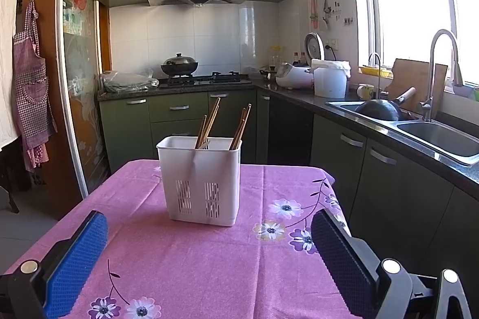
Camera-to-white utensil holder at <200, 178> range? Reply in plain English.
Close to 43.4 cm.
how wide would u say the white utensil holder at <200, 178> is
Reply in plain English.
Maybe 13.9 cm.
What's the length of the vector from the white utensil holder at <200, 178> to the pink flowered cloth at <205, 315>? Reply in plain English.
Just about 22.8 cm.
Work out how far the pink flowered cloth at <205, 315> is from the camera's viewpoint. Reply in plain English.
That's 27.8 cm.
